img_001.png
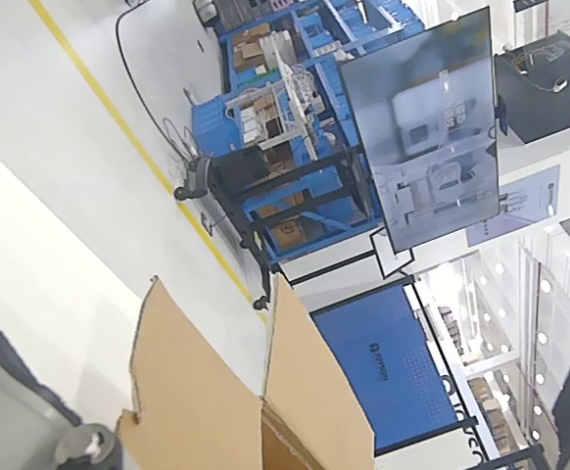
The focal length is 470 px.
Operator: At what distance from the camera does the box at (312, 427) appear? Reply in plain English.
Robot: Relative to the camera, the box at (312, 427) sits at a depth of 1.2 ft.
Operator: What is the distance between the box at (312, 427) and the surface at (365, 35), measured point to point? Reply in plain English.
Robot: A straight line from the box at (312, 427) to the surface at (365, 35) would be 14.7 ft long.
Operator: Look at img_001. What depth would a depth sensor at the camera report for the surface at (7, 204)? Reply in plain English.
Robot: From where the picture was taken, the surface at (7, 204) is about 1.3 ft away.
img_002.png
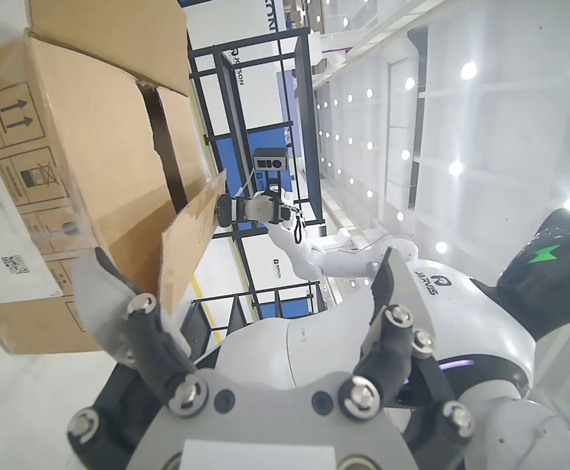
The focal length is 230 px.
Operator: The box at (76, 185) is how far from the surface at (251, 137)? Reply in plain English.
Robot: The surface at (251, 137) and the box at (76, 185) are 10.1 ft apart.
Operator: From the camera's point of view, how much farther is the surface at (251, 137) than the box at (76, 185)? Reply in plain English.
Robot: The surface at (251, 137) is more remote from the camera than the box at (76, 185) by 9.3 ft.
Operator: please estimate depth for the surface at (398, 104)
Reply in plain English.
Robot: From the lens, the surface at (398, 104) is about 16.4 ft away.
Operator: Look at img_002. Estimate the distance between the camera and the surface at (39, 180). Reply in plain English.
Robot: The distance from the camera to the surface at (39, 180) is 0.4 ft.
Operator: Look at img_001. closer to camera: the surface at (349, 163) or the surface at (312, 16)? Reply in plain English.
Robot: Of the surface at (349, 163) and the surface at (312, 16), the camera is closer to the surface at (349, 163).
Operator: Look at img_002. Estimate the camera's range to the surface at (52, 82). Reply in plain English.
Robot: In camera coordinates, the surface at (52, 82) has a depth of 0.4 ft.
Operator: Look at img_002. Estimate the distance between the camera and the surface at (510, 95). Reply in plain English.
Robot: The estimated depth of the surface at (510, 95) from the camera is 11.1 ft.
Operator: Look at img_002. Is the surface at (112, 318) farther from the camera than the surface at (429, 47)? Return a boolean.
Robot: False
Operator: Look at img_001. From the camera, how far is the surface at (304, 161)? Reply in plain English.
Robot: The estimated depth of the surface at (304, 161) from the camera is 10.3 ft.
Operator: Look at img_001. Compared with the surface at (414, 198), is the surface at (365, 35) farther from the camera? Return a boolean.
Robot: True
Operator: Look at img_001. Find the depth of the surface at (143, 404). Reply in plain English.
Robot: The surface at (143, 404) lies at roughly 0.6 ft from the camera.
